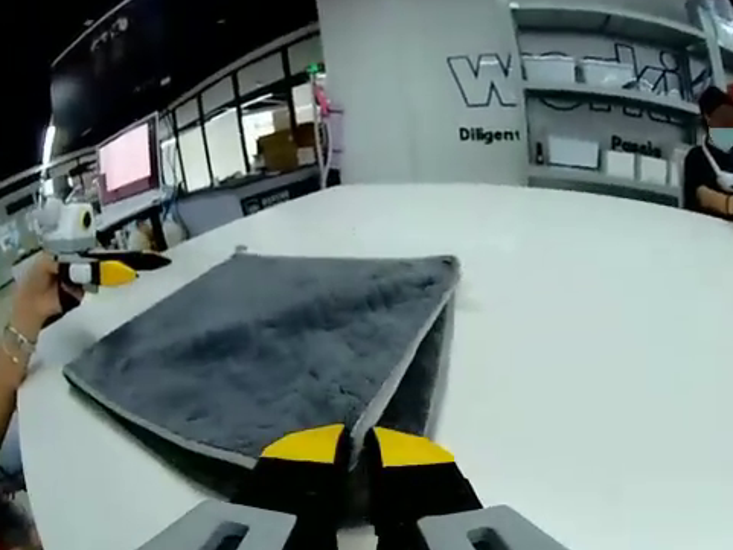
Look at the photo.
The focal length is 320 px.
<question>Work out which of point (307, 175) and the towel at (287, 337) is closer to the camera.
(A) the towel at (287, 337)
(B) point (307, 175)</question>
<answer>(A) the towel at (287, 337)</answer>
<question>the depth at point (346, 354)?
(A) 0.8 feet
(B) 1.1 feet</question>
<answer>(A) 0.8 feet</answer>
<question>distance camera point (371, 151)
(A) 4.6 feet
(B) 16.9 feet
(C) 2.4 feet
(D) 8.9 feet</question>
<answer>(D) 8.9 feet</answer>
